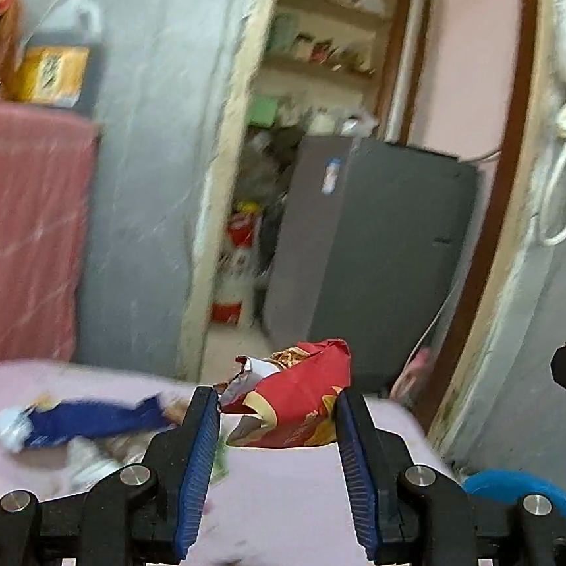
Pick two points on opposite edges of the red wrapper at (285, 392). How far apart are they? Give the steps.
Physical size ≈ 3.0 cm
Endpoints: (283, 351), (289, 447)
Size in pixels = √((289 - 283)² + (447 - 351)²) = 96 px
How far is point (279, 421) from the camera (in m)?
0.108
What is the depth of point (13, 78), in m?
0.461
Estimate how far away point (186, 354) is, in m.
0.810
